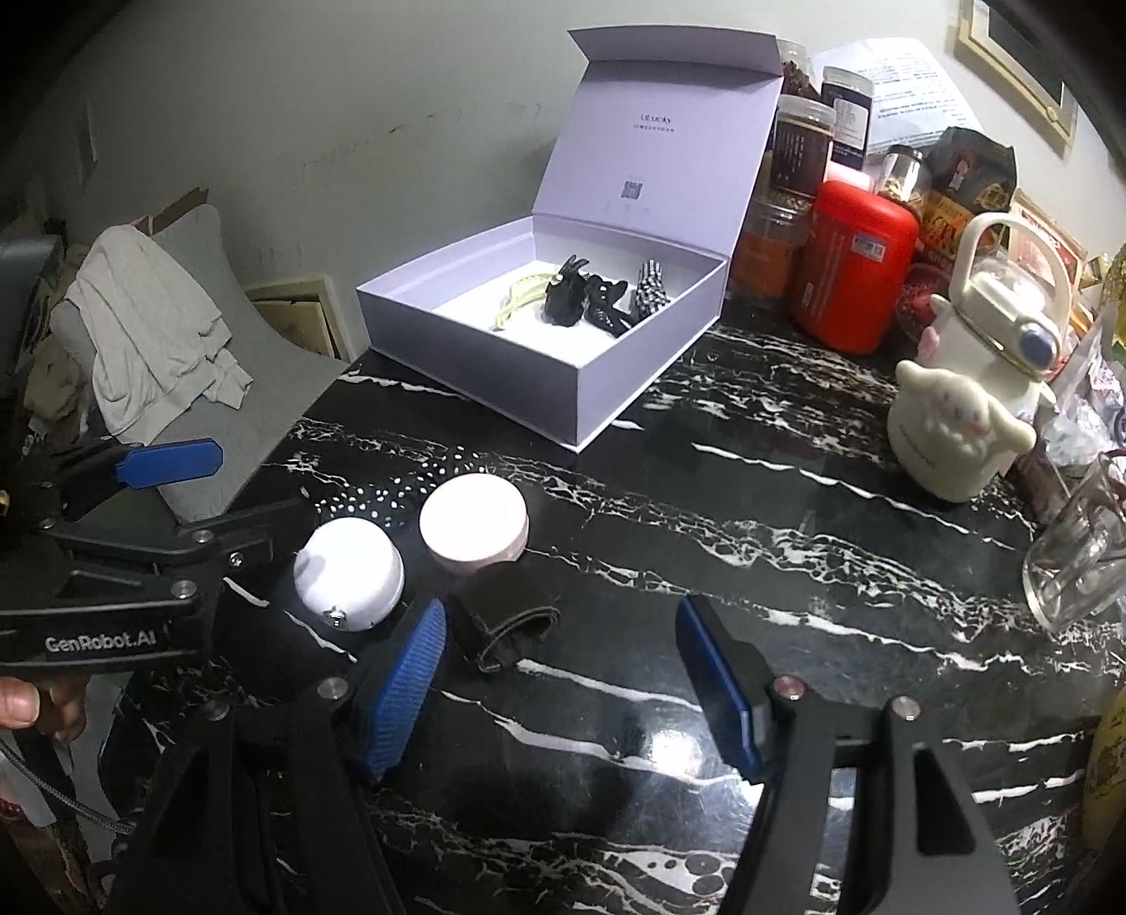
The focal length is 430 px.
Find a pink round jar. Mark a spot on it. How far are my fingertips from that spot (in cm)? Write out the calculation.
Where the fingertips would meet: at (562, 606), depth ≈ 12.9 cm
Pink round jar: at (473, 521), depth ≈ 19.6 cm
Ahead = object depth - fingertip depth = 19.6 - 12.9 = 6.7 cm
Right of the fingertips ≈ -4.0 cm
Down from the fingertips ≈ -2.1 cm
Distance = sqrt(ahead^2 + right^2 + down^2) = sqrt(6.7^2 + (-4.0)^2 + (-2.1)^2) = 8.1 cm
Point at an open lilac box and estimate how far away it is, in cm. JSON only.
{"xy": [492, 380], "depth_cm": 26.0}
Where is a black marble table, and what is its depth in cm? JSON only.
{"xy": [808, 563], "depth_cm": 19.8}
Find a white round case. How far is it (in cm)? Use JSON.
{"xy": [349, 574], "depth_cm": 16.3}
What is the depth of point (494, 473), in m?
0.243
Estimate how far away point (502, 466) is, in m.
0.247
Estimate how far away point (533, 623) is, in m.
0.158
